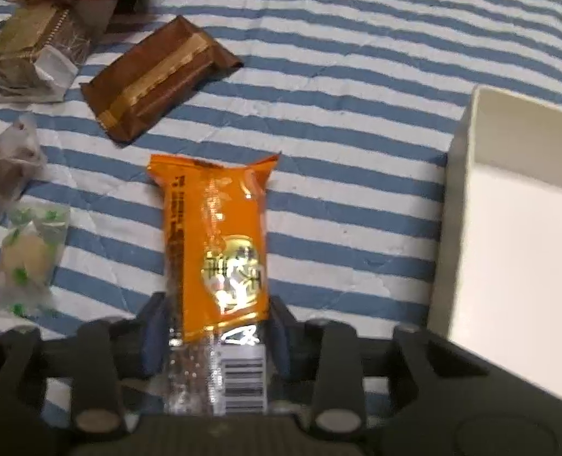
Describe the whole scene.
Several small wrapped items lie on a cloth with blue and white stripes, including a brown packet and an orange and clear package with a barcode. The dark fingers of a gripper are on either side of the orange package. An open white box or tray sits on the right.
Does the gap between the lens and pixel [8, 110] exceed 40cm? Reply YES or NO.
NO
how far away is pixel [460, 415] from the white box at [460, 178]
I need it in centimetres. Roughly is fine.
12cm
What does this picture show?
A gripper is positioned around an orange and clear snack package on a blue and white striped cloth, with other wrapped items and a white box nearby.
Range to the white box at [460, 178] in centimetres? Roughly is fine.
16cm
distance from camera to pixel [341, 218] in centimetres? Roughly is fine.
19cm
